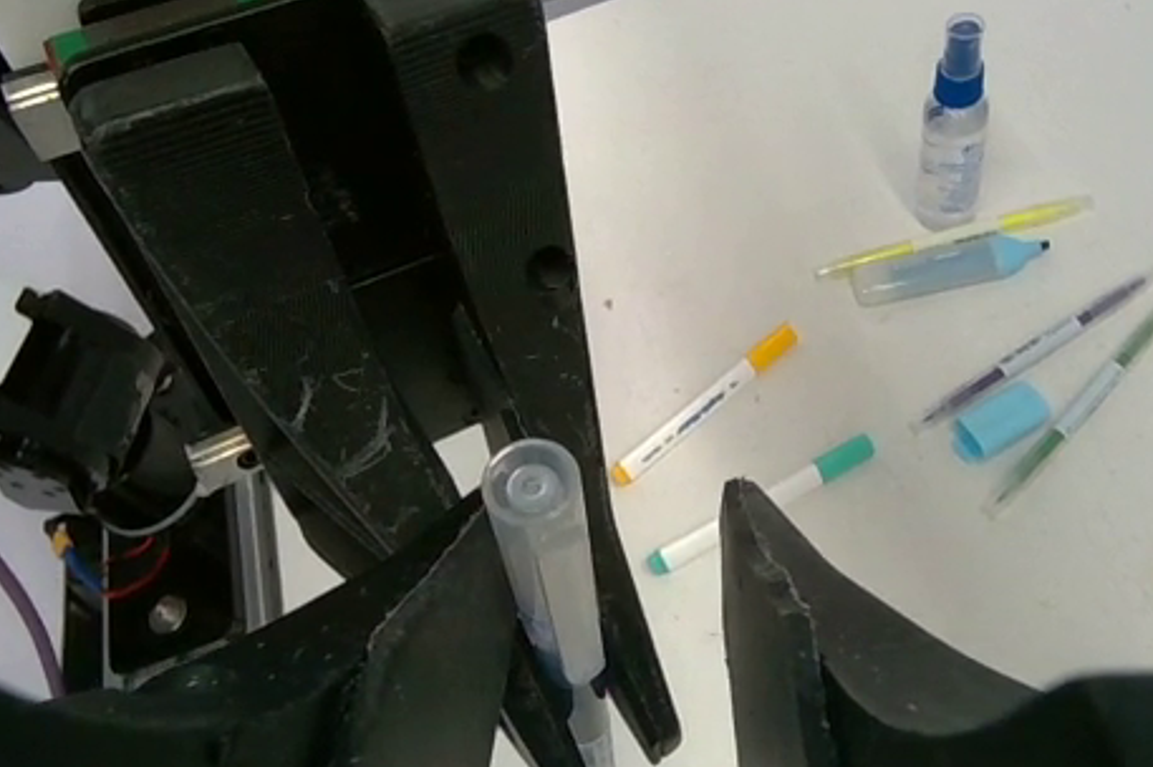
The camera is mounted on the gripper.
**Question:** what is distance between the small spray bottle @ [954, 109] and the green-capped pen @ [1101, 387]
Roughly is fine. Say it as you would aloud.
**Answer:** fifteen centimetres

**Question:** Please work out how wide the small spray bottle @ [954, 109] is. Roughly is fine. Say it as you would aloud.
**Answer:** three centimetres

